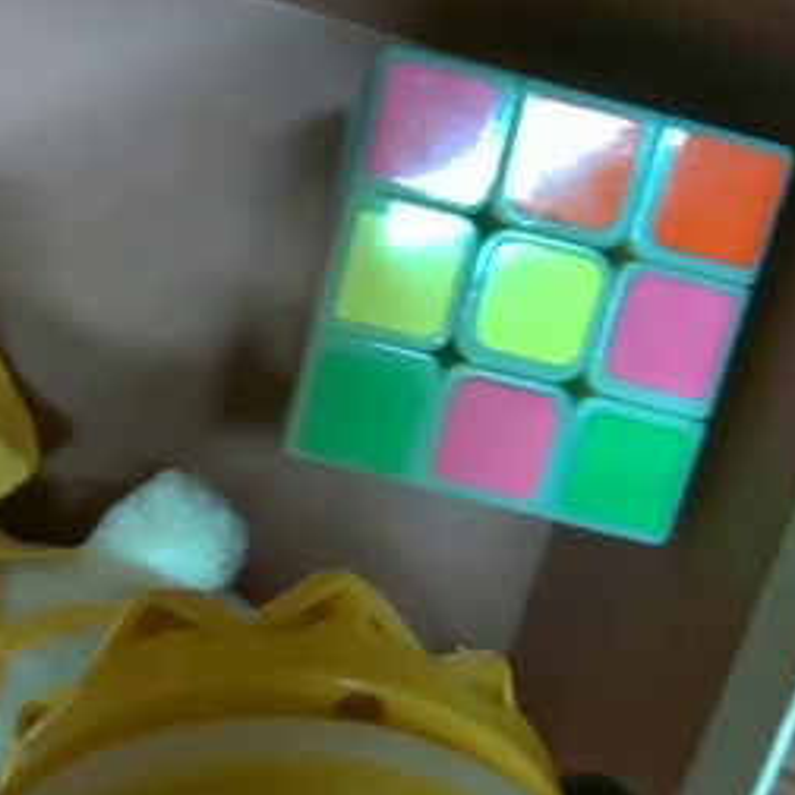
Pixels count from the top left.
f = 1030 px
What would you say the width of the colour cube is? (Unit: cm) Leave out the unit.
5.6
Tell me the distance between the camera and the colour cube. (Unit: cm) Leave out the unit.
13.7
